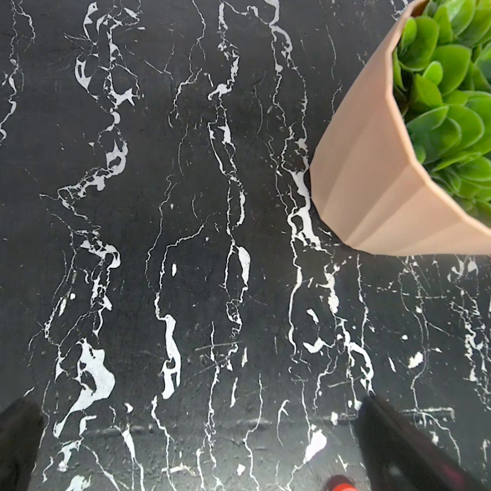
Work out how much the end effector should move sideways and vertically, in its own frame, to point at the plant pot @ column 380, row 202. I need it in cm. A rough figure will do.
right: 10 centimeters and up: 2 centimeters
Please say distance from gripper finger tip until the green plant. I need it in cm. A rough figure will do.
17 centimeters
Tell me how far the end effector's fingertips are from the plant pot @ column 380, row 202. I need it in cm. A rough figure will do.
14 centimeters
